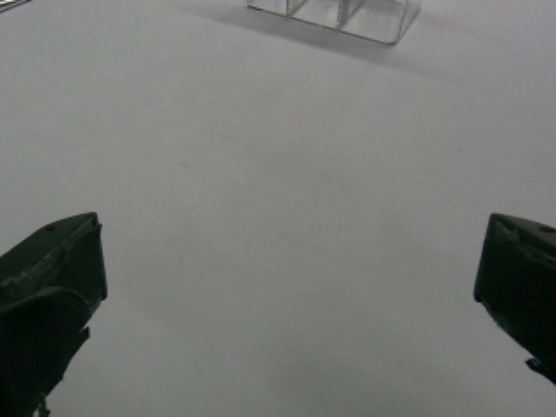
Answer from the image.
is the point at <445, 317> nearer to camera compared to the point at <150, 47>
yes

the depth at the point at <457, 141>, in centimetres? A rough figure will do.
approximately 22 centimetres

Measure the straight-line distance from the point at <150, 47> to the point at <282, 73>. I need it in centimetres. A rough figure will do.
approximately 11 centimetres

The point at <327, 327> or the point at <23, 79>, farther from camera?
the point at <23, 79>

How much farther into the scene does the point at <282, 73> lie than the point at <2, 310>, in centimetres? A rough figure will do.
approximately 20 centimetres

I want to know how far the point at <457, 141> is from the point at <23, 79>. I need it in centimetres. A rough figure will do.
approximately 30 centimetres

